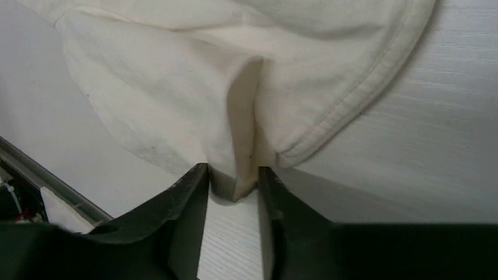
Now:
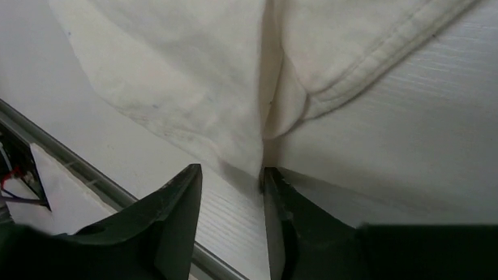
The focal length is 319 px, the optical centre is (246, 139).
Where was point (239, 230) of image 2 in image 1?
[231, 264]
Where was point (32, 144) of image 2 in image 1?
[42, 187]
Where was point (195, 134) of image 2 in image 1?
hidden
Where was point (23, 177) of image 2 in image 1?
[32, 218]
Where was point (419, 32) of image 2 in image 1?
[349, 112]
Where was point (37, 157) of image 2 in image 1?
[47, 199]
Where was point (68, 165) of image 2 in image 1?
[76, 206]
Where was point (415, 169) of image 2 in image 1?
[360, 210]
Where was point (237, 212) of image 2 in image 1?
[228, 247]
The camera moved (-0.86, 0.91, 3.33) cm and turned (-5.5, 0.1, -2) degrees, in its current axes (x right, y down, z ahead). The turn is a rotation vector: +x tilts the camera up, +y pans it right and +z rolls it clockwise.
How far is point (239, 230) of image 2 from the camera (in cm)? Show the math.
In image 1: (231, 264)
Lens distortion: small
Without the rotation = (231, 264) rotated by (5.5, -0.1, 2) degrees = (227, 229)
Shift in x = 227 − 239 = -12 px
Pixels from centre = 227 − 246 = -19 px
Depth = (focal length × move right − pixels from centre × move ahead) ÷ shift = (319 × (-0.86) − (-19) × 3.33) ÷ (-12) = (-274.34 − (-63.27)) ÷ (-12) = -211.07 ÷ (-12) = 17.6 cm
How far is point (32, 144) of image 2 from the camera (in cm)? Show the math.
In image 1: (42, 187)
Lens distortion: small
Without the rotation = (42, 187) rotated by (5.5, -0.1, 2) degrees = (42, 149)
Shift in x = 42 − 32 = 10 px
Pixels from centre = 42 − 246 = -204 px
Depth = (focal length × move right − pixels from centre × move ahead) ÷ shift = (319 × (-0.86) − (-204) × 3.33) ÷ 10 = (-274.34 − (-679.32)) ÷ 10 = 404.98 ÷ 10 = 40.5 cm
